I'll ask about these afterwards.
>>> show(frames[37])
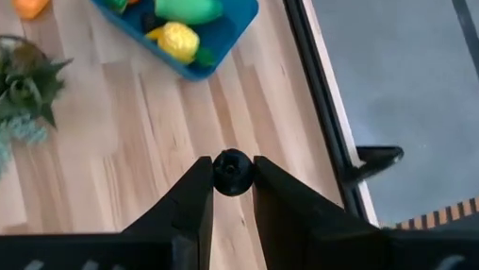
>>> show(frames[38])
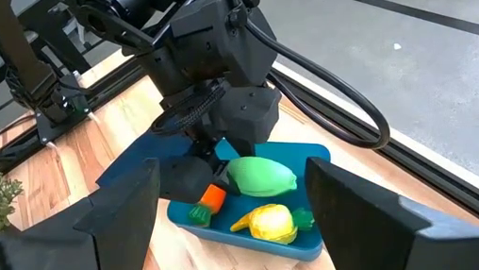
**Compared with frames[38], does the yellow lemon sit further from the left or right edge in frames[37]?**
Right.

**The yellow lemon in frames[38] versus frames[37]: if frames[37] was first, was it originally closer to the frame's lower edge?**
No.

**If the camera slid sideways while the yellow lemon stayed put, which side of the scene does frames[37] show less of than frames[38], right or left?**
Left.

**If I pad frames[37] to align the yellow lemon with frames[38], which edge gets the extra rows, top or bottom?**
Top.

